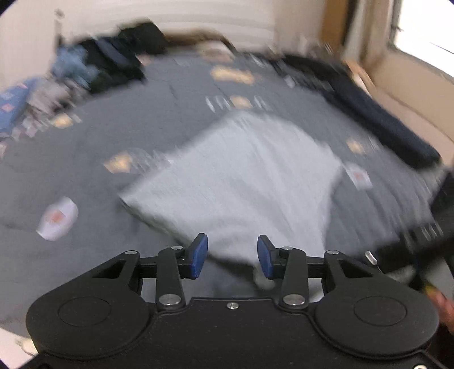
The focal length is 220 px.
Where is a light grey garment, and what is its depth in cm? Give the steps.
Location: (254, 176)
Endpoints: (163, 169), (330, 205)
Apparent size = sqrt((330 - 163)^2 + (205 - 169)^2) = 171 px
Actual size: about 25.0 cm
Depth = focal length * actual size / apparent size = 220 * 25.0 / 171 = 32.2 cm
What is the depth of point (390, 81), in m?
1.218
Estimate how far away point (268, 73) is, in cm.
97.8
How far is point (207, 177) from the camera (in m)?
0.303
